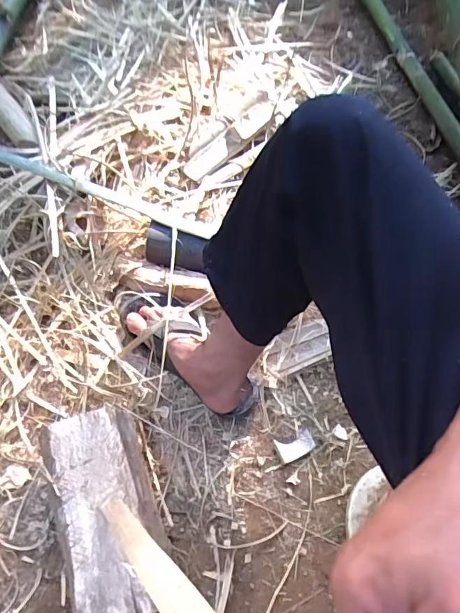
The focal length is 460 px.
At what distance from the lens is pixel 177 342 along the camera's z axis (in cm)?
73.0

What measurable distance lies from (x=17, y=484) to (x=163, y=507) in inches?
9.01

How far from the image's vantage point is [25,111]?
1018mm

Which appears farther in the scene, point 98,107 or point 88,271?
point 98,107

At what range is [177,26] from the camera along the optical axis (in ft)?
3.976

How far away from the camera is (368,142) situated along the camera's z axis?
42.9cm

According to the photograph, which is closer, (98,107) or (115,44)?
(98,107)

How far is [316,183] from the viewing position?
467 millimetres

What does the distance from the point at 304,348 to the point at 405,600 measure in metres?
0.629

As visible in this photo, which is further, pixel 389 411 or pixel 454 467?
pixel 389 411

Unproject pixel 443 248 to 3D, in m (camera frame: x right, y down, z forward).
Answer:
(0.205, -0.056, 0.439)

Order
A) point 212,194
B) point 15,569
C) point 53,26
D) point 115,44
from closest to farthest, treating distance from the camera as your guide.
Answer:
point 15,569 < point 212,194 < point 115,44 < point 53,26

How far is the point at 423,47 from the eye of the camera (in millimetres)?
1230

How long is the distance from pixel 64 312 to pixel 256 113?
59.6 cm

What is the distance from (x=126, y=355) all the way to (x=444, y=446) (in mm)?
625

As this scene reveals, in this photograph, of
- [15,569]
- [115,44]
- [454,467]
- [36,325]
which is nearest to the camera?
[454,467]

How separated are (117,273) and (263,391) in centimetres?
34.0

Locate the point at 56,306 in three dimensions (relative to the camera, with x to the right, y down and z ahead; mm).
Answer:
(-314, 1, 829)

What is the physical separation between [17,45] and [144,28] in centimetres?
34.6

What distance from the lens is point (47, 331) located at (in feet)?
2.649

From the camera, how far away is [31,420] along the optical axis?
77.4 centimetres

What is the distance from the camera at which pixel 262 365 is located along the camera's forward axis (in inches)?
31.09

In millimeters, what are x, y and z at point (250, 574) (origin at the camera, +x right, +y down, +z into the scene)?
(31, 397, 676)
